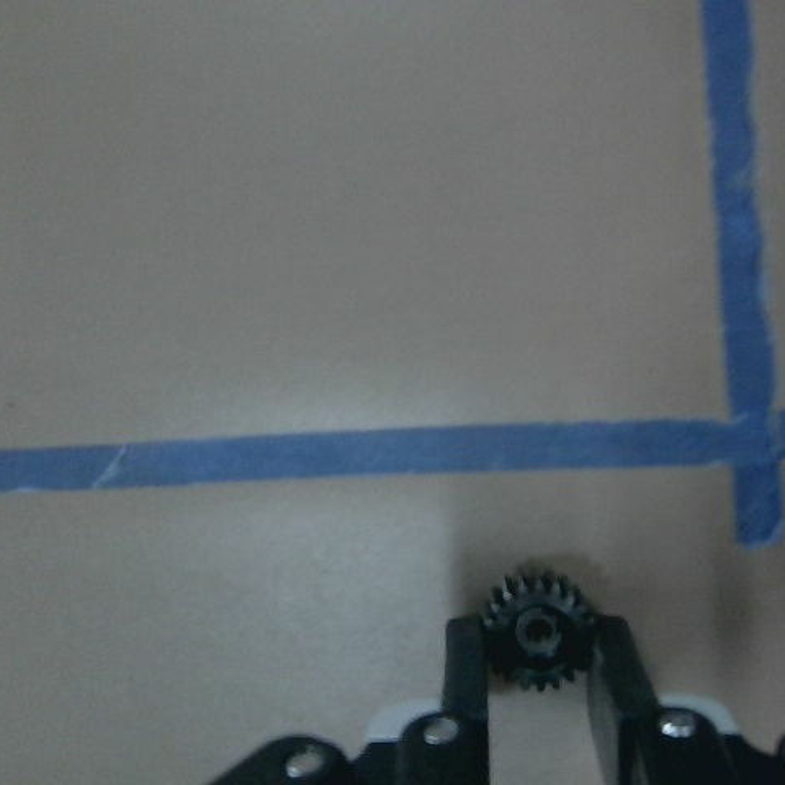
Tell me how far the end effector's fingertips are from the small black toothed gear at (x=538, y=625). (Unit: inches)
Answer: 0.5 inches.
